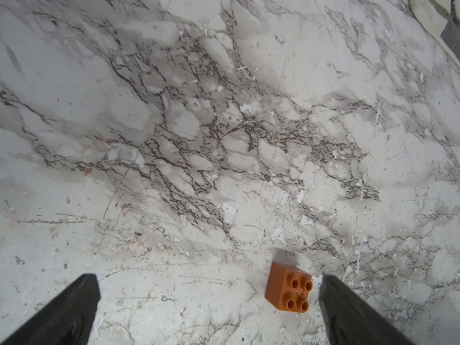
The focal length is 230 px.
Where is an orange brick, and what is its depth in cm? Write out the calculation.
Location: (289, 285)
Opposite edges: (267, 284), (308, 292)
Apparent span = √((308 − 267)² + (292 − 284)²) = 42 px
Actual span ≈ 3.6 cm
Distance from the camera = focal length × actual span ÷ apparent span = 230 × 3.6 ÷ 42 = 19.7 cm
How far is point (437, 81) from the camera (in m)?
0.332
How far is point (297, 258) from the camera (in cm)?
22.5
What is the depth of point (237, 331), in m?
0.199
